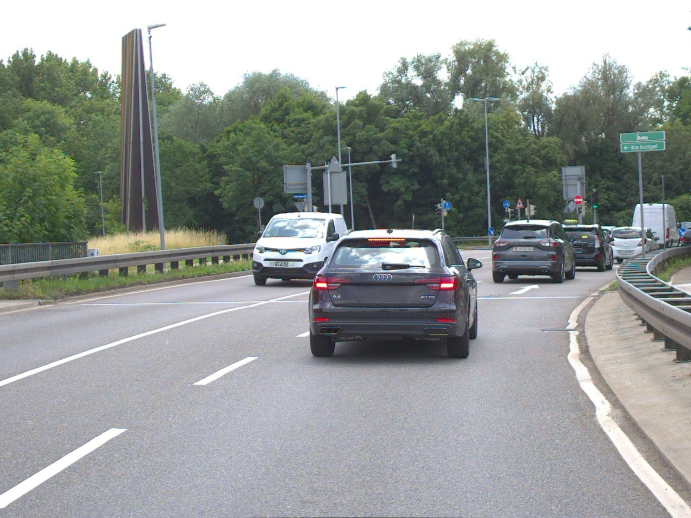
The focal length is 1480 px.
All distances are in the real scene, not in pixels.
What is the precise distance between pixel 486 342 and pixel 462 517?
37.2 ft

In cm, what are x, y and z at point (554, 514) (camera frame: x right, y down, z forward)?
(110, 134, 779)

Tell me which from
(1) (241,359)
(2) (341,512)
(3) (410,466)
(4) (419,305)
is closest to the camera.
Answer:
(2) (341,512)

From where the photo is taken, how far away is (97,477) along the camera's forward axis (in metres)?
8.91

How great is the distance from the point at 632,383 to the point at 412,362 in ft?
10.9

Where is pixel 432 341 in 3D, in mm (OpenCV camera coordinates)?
(947, 890, 16111)

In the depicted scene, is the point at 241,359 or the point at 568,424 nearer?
the point at 568,424

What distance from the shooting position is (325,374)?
49.0ft

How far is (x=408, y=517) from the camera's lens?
302 inches

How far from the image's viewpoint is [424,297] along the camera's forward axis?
1547 centimetres

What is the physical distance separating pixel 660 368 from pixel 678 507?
21.3 feet

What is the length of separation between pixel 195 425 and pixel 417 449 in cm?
202

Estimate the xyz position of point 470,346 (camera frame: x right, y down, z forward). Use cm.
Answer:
(134, 93, 1580)

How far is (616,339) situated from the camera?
60.7 feet

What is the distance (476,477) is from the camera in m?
8.96

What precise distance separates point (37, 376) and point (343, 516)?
770 cm

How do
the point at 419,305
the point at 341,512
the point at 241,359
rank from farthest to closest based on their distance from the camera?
the point at 241,359, the point at 419,305, the point at 341,512

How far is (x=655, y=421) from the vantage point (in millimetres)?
10882

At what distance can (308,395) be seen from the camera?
13236mm

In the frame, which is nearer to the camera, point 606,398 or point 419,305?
point 606,398

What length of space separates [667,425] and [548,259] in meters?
27.4

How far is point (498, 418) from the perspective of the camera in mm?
11683

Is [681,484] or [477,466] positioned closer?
[681,484]
